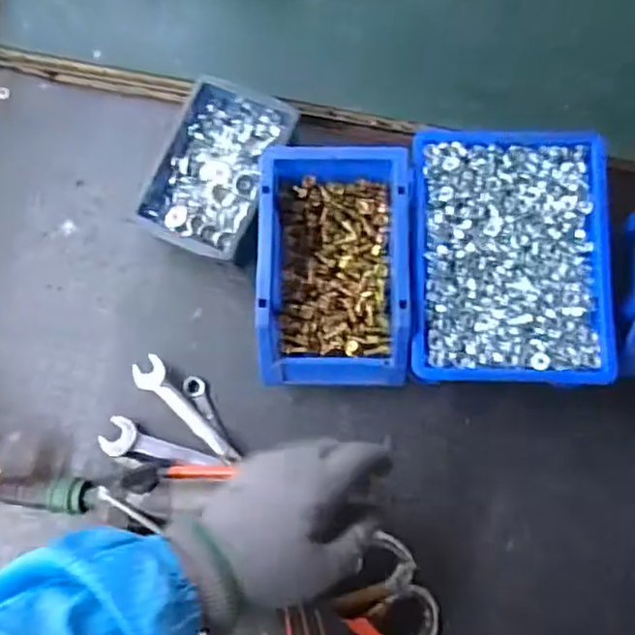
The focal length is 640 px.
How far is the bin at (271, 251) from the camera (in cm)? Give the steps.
Edge pixels: (334, 146), (332, 385)
Actual span ≈ 19.1 cm
Span in the image = √((334 − 332)² + (385 − 146)²) = 239 px
Depth = focal length × actual span ÷ span in the image = 640 × 19.1 ÷ 239 = 51.1 cm
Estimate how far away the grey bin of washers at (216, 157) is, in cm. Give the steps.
Edge pixels: (250, 89), (177, 246)
Actual span ≈ 14.7 cm
Span in the image = √((250 − 177)² + (246 − 89)²) = 173 px
Depth = focal length × actual span ÷ span in the image = 640 × 14.7 ÷ 173 = 54.4 cm
